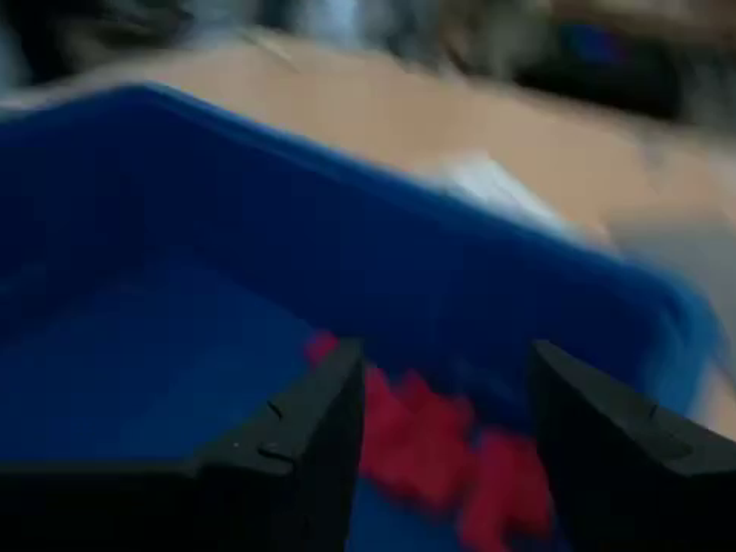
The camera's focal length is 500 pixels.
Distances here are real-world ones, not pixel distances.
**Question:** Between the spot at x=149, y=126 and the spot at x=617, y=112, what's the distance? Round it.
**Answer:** It comes to 162cm.

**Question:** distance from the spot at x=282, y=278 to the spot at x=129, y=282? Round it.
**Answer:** My estimate is 19cm.

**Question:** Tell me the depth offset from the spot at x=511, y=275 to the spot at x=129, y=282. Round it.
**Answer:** Something like 24cm.

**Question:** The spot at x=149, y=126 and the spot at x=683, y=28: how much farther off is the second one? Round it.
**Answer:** Roughly 125cm farther from the camera.

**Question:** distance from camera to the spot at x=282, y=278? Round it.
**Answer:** It's 52cm away.

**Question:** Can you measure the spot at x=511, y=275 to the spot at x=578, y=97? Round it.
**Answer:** Roughly 164cm in a straight line.

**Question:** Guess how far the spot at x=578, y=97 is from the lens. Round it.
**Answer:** I'd say 170cm.

